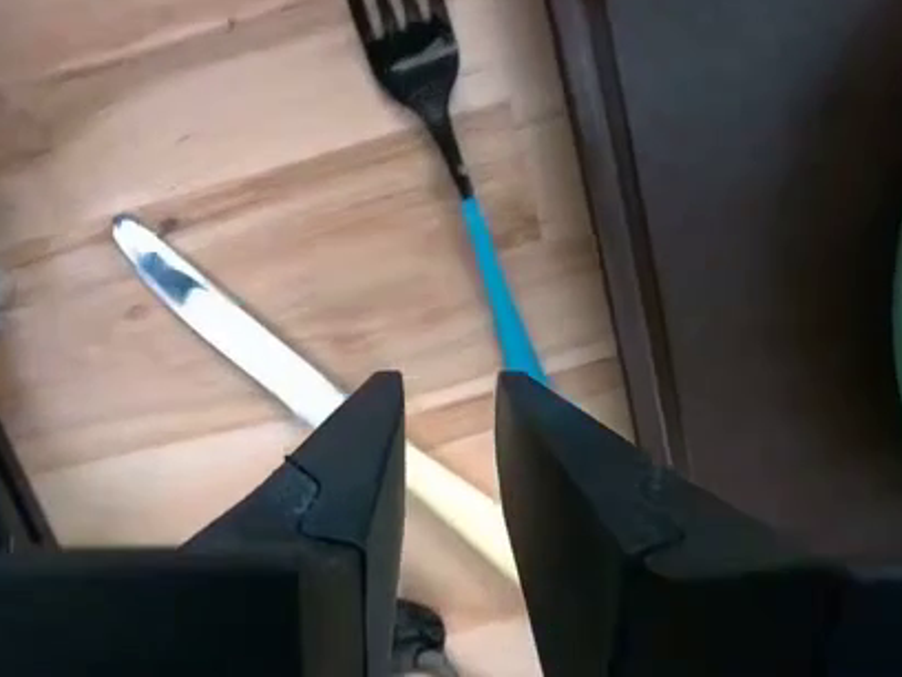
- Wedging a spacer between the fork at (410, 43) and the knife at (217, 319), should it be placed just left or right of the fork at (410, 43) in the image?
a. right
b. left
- b
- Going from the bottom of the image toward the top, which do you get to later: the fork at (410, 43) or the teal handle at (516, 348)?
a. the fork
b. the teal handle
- a
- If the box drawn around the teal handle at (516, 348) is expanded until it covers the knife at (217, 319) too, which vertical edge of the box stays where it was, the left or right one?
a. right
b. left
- a
